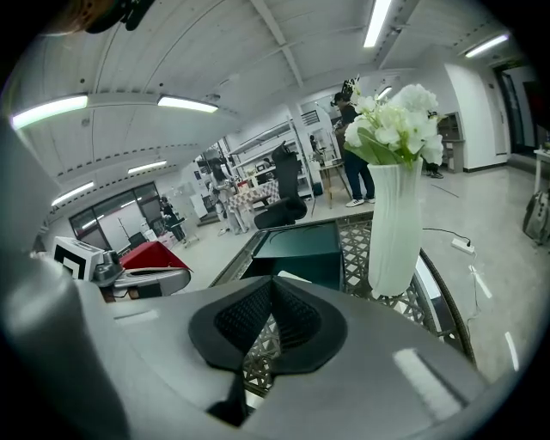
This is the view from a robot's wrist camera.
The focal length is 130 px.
What's the range from the camera to the spot at (161, 176)? Round it.
419 centimeters.
Give a pixel on any box, and its distance along the optical axis in centimeters.
(302, 244), 33 centimeters
Depth check: is the spot at (250, 174) in front of the spot at (202, 146) from the camera's point of view? Reply YES or NO.
YES.
